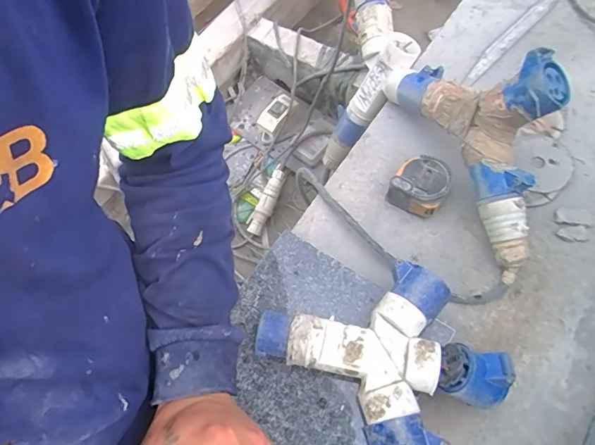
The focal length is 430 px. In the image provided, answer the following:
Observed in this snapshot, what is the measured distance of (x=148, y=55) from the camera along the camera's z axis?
0.27 metres

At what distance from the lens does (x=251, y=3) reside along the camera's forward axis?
1.43 meters

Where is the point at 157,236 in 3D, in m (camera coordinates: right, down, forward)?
(-0.113, 0.012, 0.351)

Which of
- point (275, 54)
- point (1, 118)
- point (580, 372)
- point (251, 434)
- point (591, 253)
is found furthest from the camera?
point (275, 54)

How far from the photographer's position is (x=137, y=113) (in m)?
0.30

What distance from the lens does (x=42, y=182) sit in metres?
0.20

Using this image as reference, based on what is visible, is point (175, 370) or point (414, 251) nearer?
point (175, 370)

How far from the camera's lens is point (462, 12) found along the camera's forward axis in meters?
0.68

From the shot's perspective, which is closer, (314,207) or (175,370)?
(175,370)

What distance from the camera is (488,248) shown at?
0.52 m

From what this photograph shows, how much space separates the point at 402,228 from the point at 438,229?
0.04 meters

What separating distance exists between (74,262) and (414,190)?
1.242ft

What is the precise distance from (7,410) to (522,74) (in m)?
0.50

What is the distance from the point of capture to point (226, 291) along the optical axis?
357 mm

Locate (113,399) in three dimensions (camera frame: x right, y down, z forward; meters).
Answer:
(-0.123, 0.119, 0.291)

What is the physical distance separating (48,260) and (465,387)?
13.98 inches

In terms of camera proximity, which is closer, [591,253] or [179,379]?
[179,379]

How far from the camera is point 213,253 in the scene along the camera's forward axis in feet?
1.17

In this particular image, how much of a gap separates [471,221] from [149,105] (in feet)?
1.32

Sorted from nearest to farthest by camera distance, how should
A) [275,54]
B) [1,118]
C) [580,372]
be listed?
1. [1,118]
2. [580,372]
3. [275,54]

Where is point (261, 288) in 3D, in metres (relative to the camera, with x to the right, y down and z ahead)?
(-0.041, 0.074, 0.490)

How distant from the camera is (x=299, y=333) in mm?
415

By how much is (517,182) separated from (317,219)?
234 millimetres
